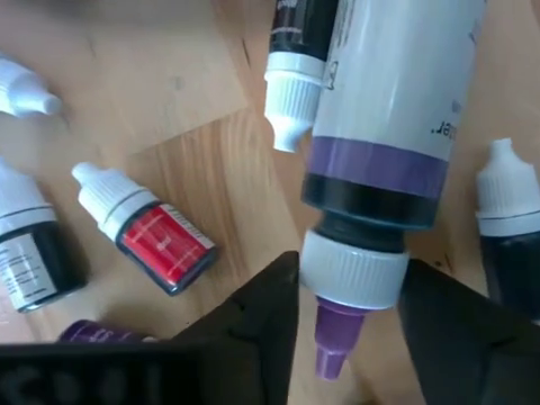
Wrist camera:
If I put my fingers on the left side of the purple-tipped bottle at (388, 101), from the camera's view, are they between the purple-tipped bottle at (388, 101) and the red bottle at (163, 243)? yes
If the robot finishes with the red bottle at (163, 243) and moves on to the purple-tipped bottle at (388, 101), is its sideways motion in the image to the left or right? right
